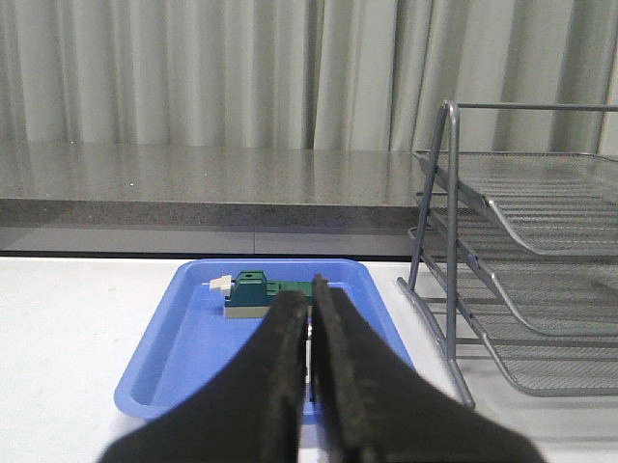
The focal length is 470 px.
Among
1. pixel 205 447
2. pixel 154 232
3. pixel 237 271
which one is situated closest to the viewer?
pixel 205 447

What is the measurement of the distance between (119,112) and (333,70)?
1.932 feet

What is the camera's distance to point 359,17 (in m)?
1.202

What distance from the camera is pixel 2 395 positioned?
0.432m

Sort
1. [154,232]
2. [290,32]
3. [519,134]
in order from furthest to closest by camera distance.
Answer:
1. [519,134]
2. [290,32]
3. [154,232]

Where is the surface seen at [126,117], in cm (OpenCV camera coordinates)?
(-49.7, -25.1, 128.8)

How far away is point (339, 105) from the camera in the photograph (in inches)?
50.88

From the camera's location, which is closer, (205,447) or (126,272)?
(205,447)

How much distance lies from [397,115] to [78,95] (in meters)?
0.843

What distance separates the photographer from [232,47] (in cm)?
123.3

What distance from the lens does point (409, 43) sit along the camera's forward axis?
4.022 ft

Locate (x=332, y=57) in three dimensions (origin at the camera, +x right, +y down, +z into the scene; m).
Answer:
(0.060, -0.399, 1.240)

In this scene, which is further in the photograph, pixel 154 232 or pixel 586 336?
pixel 154 232

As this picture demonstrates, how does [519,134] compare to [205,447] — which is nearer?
[205,447]

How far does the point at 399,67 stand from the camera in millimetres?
1257

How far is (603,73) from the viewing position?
1250mm

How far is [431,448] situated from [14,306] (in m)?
0.664

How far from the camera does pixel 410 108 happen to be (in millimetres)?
1275

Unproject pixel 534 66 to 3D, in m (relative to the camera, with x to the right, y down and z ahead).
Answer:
(0.597, -0.383, 1.270)

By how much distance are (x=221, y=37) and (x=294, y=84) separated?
22.5 cm

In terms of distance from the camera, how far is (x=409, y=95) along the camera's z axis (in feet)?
4.142

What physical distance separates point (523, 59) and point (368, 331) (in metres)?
1.378

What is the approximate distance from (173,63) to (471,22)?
782 mm
